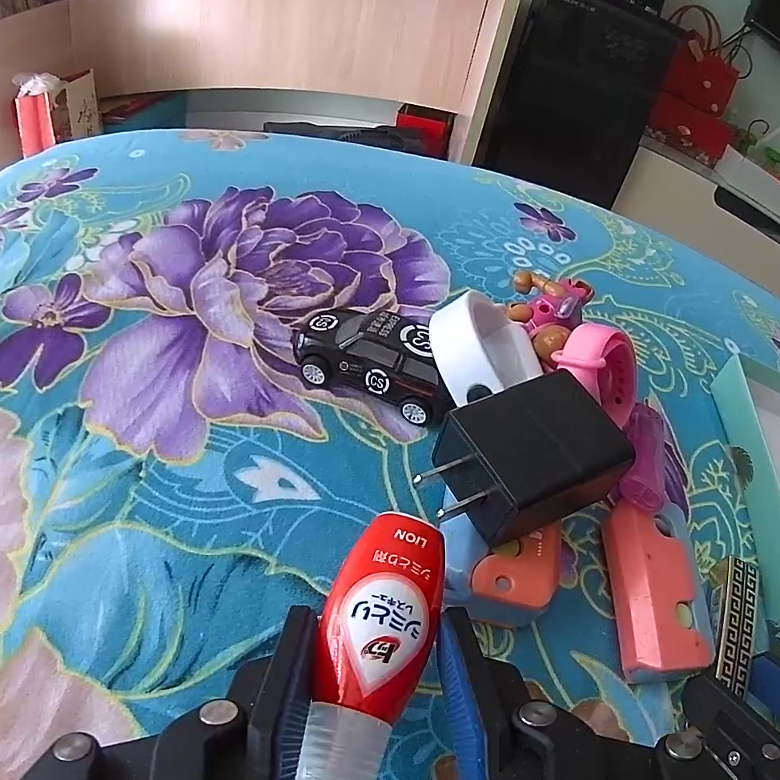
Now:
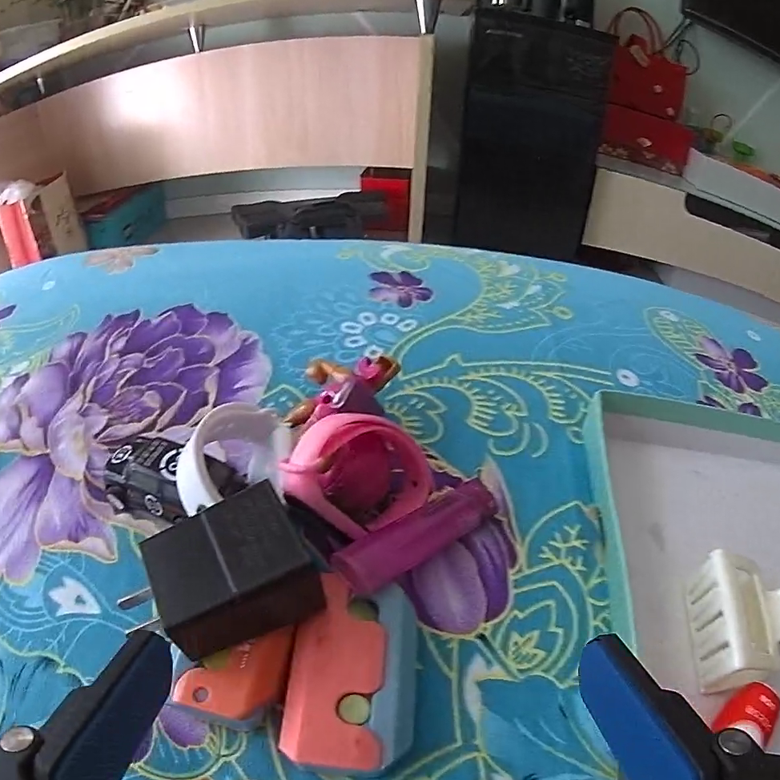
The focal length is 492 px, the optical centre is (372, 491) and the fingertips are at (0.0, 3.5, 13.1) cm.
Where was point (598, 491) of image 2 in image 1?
[738, 437]
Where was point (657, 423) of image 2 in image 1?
[768, 390]
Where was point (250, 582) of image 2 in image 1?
[590, 463]
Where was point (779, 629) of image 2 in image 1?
out of view
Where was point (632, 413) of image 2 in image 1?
[752, 378]
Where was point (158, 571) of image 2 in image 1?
[484, 445]
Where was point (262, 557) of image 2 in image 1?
[591, 440]
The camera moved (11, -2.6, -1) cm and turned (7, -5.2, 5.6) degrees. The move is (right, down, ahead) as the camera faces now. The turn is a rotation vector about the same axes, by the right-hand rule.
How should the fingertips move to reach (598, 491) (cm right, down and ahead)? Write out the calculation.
Same point in image 1: (738, 437)
Lens distortion: too large to triangulate
Depth ≈ 20.1 cm
Right of the camera ≈ 10.0 cm
Down from the camera ≈ 0.0 cm
Offset = (right, down, depth) - fingertips = (10.0, 0.0, 20.1) - (0.0, 3.5, 13.1) = (10.0, -3.5, 7.0) cm
Would the fingertips close on that exact spot? no
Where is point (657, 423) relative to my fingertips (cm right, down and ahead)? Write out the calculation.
Same point in image 1: (768, 390)
Lens distortion: too large to triangulate
Depth ≈ 22.4 cm
Right of the camera ≈ 14.9 cm
Down from the camera ≈ -3.6 cm
Offset = (right, down, depth) - fingertips = (14.9, -3.6, 22.4) - (0.0, 3.5, 13.1) = (14.9, -7.1, 9.3) cm
Would the fingertips close on that exact spot? no
